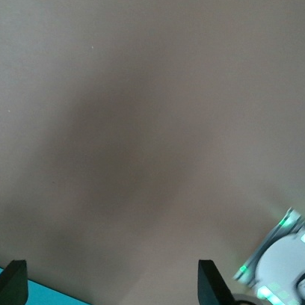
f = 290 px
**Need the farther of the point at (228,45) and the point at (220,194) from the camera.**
the point at (220,194)

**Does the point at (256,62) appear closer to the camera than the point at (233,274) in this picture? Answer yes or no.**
yes

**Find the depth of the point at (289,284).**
0.586 m

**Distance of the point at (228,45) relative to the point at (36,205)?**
0.402 m

